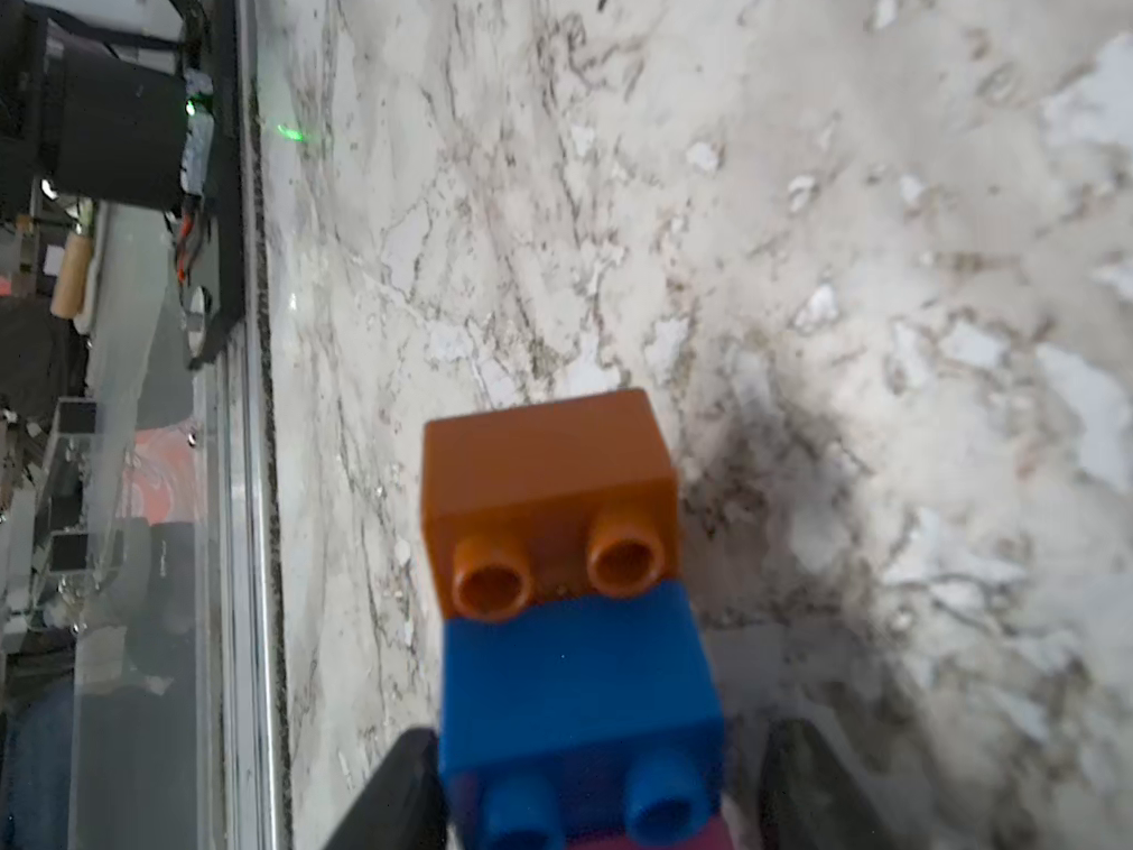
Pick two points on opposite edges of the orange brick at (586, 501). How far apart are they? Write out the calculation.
True size: about 3.1 cm
Edge pixels: (422, 527), (676, 487)
Size in the image = sqrt((676 - 422)^2 + (527 - 487)^2) = 257 px
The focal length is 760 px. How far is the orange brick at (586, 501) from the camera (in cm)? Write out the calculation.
Depth = focal length * true size / size in the image = 760 * 3.1 / 257 = 9.2 cm
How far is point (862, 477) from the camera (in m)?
0.095
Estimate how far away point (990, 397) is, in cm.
8.4
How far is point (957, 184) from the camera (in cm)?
8.8
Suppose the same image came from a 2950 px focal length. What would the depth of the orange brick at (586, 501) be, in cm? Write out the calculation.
Depth = focal length * true size / size in the image = 2950 * 3.1 / 257 = 35.6 cm
